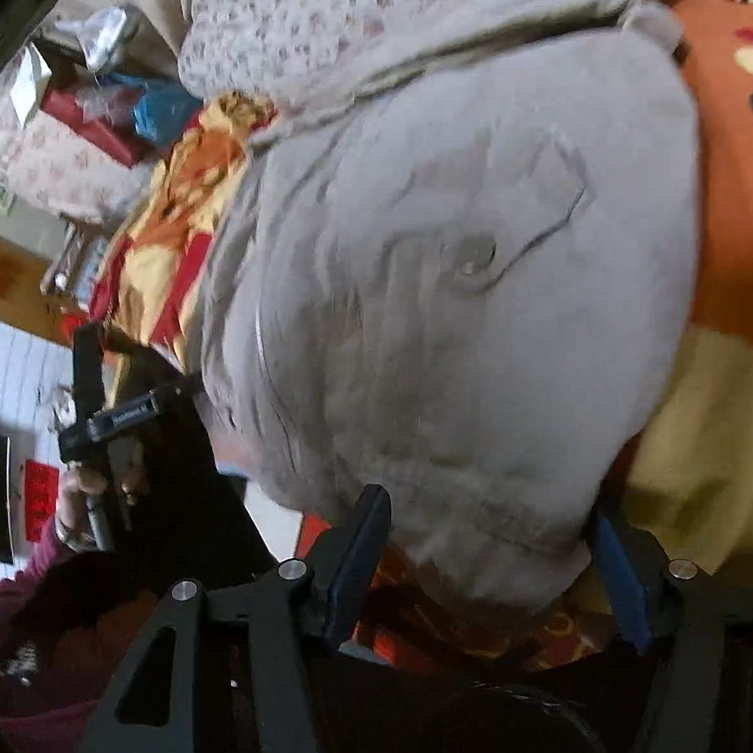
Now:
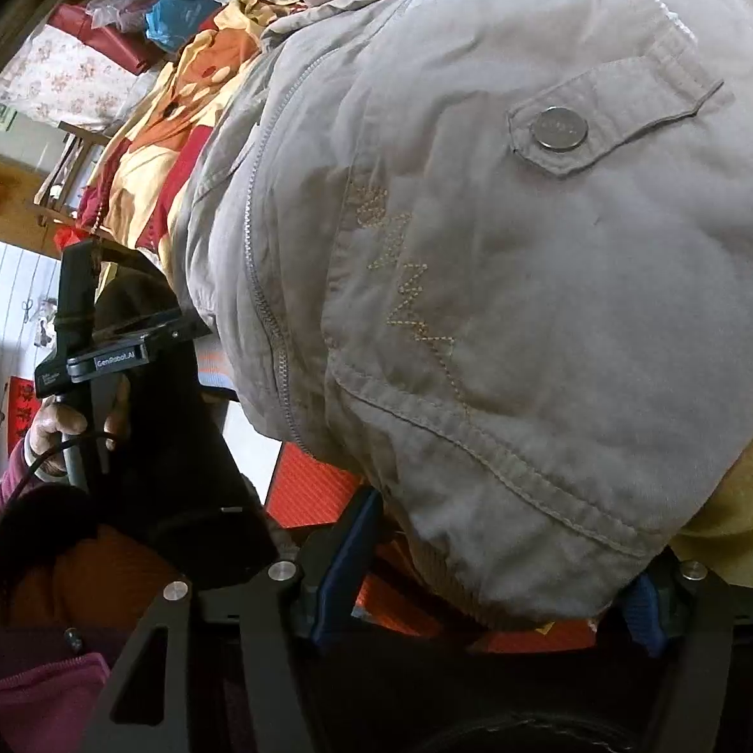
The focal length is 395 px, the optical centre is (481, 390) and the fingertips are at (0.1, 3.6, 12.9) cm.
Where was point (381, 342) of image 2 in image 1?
[371, 426]
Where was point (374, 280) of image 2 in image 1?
[360, 380]
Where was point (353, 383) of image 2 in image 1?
[354, 458]
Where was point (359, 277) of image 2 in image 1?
[349, 378]
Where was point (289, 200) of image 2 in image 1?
[290, 324]
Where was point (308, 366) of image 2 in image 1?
[319, 448]
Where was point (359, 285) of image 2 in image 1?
[350, 385]
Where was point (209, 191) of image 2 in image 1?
[218, 301]
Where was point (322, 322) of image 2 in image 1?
[325, 414]
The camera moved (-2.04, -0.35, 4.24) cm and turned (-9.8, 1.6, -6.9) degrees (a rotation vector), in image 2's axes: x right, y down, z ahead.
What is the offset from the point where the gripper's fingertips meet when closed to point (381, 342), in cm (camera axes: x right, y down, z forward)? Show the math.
Same point in image 1: (371, 426)
Lens distortion: too large to triangulate
Estimated depth ≈ 11.1 cm
Right of the camera = (x - centre x) · depth / focal length = (381 - 481) · 11.1 / 395 = -2.8 cm
Down from the camera = (y - centre y) · depth / focal length = (342 - 390) · 11.1 / 395 = -1.3 cm
Offset = (right, down, depth) - fingertips = (-2.8, -1.3, 11.1) - (0.1, 3.6, 12.9) = (-2.9, -4.9, -1.8) cm
Between the fingers? no
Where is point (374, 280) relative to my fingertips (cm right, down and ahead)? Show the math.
Same point in image 1: (360, 380)
Lens distortion: small
Corrected for the turn = (360, 380) rotated by (9.8, -1.6, 6.9) degrees = (351, 295)
Disparity in x = 351 - 374 = -23 px
Pixels from centre = 351 - 481 = -130 px
Depth = (focal length · move right - pixels from centre · move ahead) / disparity = (395 · (-2.04) - (-130) · 4.24) / (-23) = (-805.8 - (-551.2)) / (-23) = -254.6 / (-23) = 11.1 cm
Right of the camera ≈ -3.2 cm
Down from the camera ≈ -3.3 cm
Offset = (right, down, depth) - fingertips = (-3.2, -3.3, 11.1) - (0.1, 3.6, 12.9) = (-3.3, -6.9, -1.8) cm
Between the fingers? no
